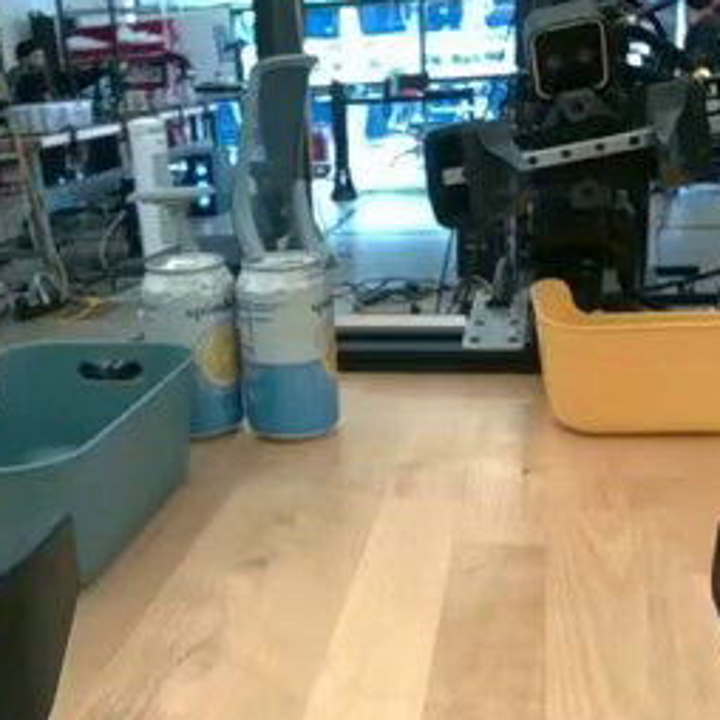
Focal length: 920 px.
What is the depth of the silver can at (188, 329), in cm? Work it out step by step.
True size: about 12.8 cm
Opposite edges: (183, 253), (196, 434)
Size in the image = sqrt((196 - 183)^2 + (434 - 253)^2) = 181 px
Distance from the camera = focal length * true size / size in the image = 920 * 12.8 / 181 = 65.1 cm
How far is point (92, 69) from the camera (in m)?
4.61
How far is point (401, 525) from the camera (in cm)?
52.4
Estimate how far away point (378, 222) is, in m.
4.18
